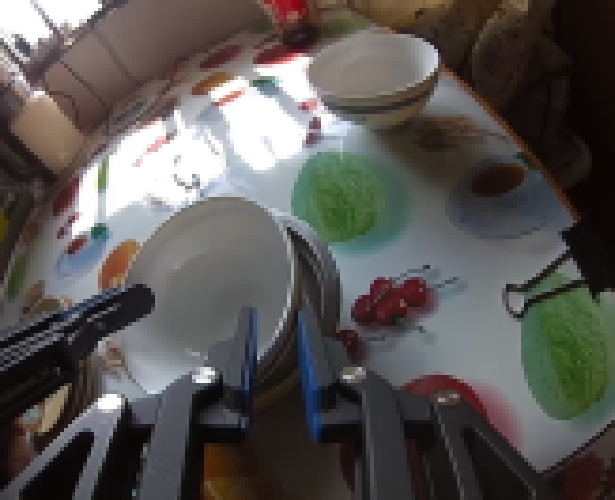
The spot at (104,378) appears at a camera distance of 214 millimetres.
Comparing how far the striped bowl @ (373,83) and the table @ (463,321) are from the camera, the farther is the striped bowl.
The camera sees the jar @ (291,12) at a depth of 344 millimetres.
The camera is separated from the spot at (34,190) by 518 millimetres.
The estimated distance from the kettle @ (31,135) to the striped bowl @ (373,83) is 579 millimetres.
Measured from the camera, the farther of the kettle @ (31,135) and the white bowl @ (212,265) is the kettle.
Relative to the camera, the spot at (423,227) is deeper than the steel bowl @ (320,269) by 37 millimetres.
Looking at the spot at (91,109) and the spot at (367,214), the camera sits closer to the spot at (367,214).
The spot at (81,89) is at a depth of 519 millimetres.
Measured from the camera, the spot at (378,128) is 243 millimetres away.
